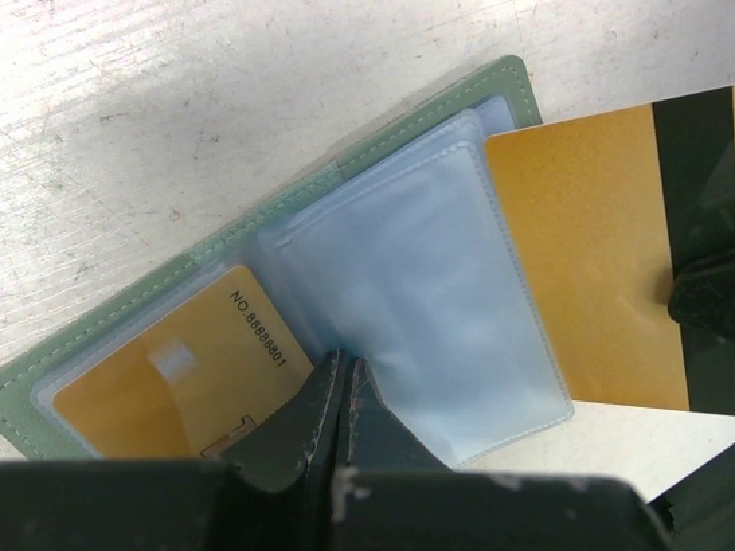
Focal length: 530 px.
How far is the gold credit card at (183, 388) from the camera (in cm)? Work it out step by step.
Actual size ≈ 5.6 cm
Opposite edges: (96, 450), (281, 321)
Size in pixels = √((281 - 96)² + (450 - 321)²) = 226 px
Depth = focal length · actual size / size in pixels = 530 · 5.6 / 226 = 13.1 cm
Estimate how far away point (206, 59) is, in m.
0.119
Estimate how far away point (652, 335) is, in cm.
12.8
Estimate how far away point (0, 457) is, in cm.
12.7
